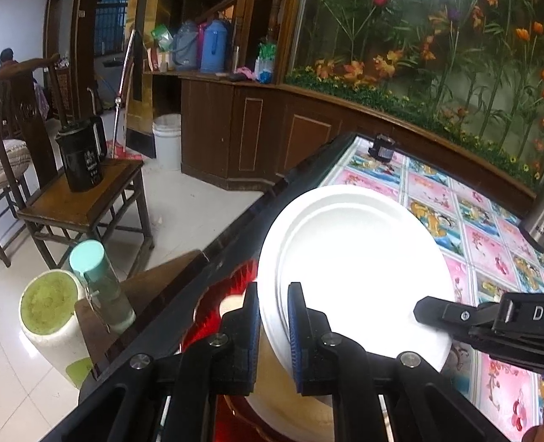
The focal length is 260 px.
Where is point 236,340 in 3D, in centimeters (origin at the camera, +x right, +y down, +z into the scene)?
(-1.2, 4.1, 8.2)

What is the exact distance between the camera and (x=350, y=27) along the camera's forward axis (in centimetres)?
102.9

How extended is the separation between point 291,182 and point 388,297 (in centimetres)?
29.4

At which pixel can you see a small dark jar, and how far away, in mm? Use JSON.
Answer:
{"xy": [383, 146], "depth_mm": 559}

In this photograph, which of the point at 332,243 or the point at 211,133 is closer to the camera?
the point at 332,243

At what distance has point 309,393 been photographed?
68 mm

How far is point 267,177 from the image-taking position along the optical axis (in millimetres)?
1669

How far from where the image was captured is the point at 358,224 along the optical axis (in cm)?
16.3

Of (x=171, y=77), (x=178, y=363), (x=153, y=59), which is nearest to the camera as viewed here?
(x=178, y=363)

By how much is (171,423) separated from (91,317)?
21.25 inches

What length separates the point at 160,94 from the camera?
5.415 ft

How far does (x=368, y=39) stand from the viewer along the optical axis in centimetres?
102.4

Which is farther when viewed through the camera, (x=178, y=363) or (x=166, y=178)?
(x=166, y=178)

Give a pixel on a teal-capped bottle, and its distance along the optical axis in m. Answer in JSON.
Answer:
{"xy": [100, 282], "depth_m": 0.315}

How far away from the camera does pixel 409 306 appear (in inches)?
5.76

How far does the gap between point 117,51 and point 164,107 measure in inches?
139.68

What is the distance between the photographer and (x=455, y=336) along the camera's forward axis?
109 mm

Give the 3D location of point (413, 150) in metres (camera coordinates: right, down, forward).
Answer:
(0.734, -0.369, 1.163)

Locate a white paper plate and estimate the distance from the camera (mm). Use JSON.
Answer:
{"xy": [356, 270], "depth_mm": 164}

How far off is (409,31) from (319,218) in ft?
4.47
